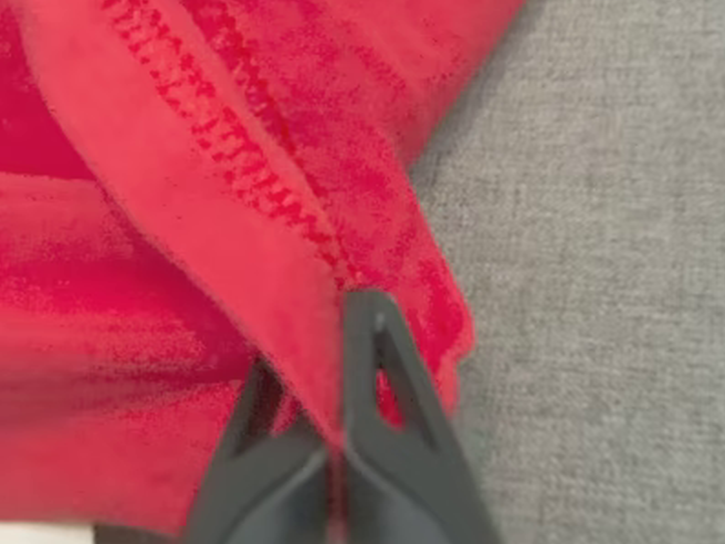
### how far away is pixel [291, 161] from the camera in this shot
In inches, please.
about 4.9 inches

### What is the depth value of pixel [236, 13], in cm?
about 12.5 centimeters

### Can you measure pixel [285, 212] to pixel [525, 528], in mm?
about 57 millimeters

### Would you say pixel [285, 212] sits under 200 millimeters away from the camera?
yep

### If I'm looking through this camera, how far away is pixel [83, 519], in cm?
about 13.6 centimeters

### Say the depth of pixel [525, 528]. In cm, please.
about 12.9 centimeters

